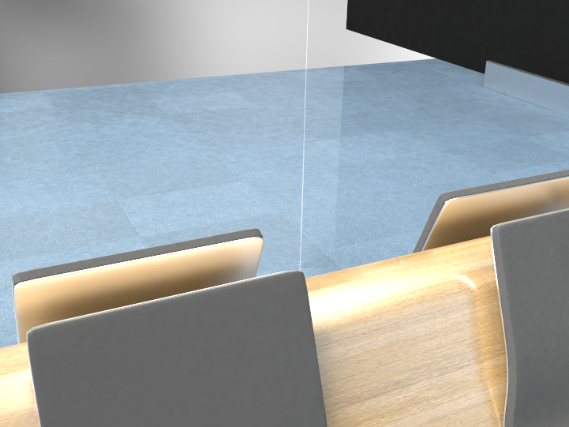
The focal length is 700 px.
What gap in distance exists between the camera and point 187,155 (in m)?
4.54

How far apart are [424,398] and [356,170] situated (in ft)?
9.55

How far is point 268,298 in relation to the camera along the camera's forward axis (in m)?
1.29

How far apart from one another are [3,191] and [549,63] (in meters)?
4.67

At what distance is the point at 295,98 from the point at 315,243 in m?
2.73

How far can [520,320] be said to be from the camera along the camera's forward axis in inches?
60.2

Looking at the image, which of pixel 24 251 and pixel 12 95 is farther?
pixel 12 95

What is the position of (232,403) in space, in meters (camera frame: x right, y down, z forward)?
(-0.09, 0.34, 1.26)

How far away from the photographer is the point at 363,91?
6.15m

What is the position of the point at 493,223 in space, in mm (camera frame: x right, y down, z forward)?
(552, 27, 1829)

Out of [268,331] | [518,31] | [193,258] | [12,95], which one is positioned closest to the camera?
[268,331]

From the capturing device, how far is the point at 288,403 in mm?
1303

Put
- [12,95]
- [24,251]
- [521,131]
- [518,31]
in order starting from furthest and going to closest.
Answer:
[518,31] → [12,95] → [521,131] → [24,251]

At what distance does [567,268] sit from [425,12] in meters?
6.53

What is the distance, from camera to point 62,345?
1.14 metres

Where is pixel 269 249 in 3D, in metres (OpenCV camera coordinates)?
(-0.07, 0.17, 3.34)

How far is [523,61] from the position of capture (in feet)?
21.1

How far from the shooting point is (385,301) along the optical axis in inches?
58.1

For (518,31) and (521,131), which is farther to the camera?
(518,31)

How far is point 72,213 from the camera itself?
368 centimetres

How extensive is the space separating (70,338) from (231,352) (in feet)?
0.91

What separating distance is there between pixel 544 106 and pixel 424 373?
15.9ft
